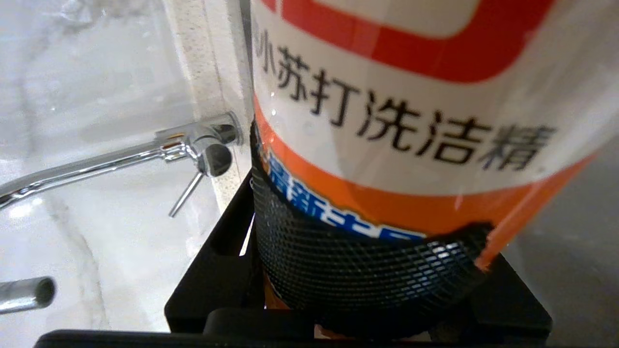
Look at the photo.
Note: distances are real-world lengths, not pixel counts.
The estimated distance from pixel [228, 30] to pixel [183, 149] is 15.9 centimetres.
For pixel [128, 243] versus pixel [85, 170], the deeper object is pixel [128, 243].
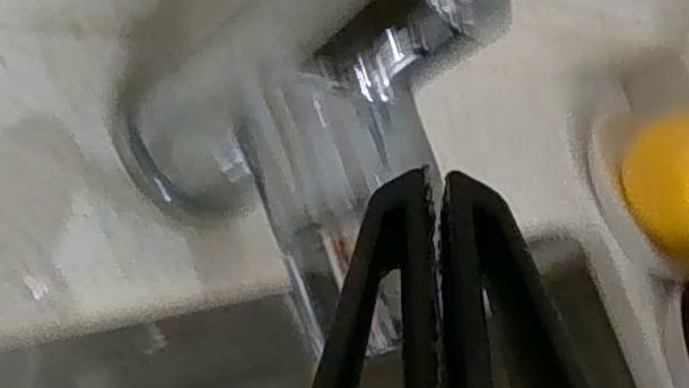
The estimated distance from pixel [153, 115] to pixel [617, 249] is 28.6 centimetres.
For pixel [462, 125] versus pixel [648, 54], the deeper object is pixel [648, 54].
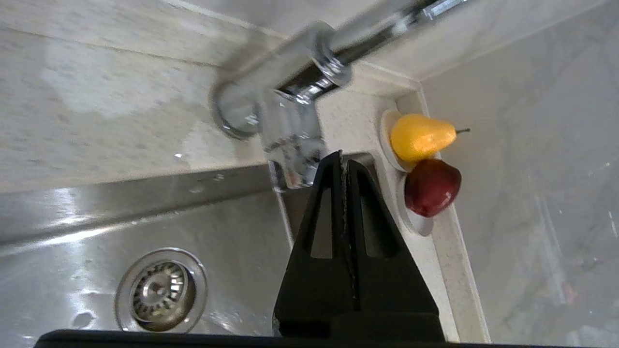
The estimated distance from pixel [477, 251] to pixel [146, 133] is 50.4 centimetres.
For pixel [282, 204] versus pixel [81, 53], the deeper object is pixel [282, 204].
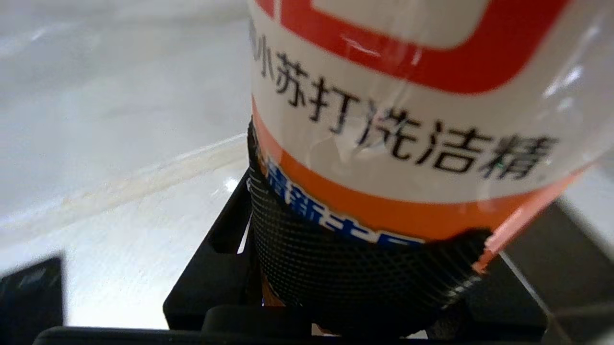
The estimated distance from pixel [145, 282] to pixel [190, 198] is 14.6 centimetres.
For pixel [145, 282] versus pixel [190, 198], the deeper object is pixel [190, 198].
